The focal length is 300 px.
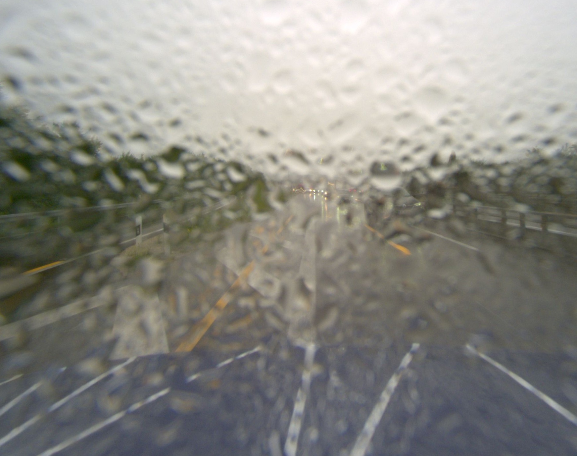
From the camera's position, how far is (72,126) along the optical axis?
2484 centimetres

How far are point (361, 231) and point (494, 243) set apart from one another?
14.0ft

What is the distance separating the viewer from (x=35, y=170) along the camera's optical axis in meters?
20.4

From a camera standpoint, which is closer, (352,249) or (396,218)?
(352,249)

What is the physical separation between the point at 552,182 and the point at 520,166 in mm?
10343

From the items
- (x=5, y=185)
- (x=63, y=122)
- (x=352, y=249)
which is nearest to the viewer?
(x=352, y=249)

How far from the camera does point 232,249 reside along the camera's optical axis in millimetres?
8852

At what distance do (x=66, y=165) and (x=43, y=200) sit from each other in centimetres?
361

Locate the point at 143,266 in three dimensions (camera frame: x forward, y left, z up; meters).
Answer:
(6.67, 2.94, -0.76)

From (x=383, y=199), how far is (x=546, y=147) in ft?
179

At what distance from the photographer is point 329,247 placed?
8.51 metres

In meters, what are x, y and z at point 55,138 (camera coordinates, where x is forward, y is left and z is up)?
(21.20, 15.45, 6.05)

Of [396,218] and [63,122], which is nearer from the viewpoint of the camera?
[396,218]

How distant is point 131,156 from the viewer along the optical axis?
3257cm

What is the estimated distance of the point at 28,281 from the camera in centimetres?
664

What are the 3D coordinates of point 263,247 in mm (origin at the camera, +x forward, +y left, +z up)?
(8820, 645, -536)

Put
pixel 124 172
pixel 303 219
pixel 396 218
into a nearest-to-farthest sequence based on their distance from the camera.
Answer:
1. pixel 396 218
2. pixel 303 219
3. pixel 124 172

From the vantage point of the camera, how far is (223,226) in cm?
1251

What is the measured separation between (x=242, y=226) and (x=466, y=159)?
75.8 meters

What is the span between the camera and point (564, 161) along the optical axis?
42.9 m

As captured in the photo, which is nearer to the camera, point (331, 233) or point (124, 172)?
point (331, 233)

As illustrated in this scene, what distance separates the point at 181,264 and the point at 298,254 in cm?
275

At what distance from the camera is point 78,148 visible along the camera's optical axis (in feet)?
76.4
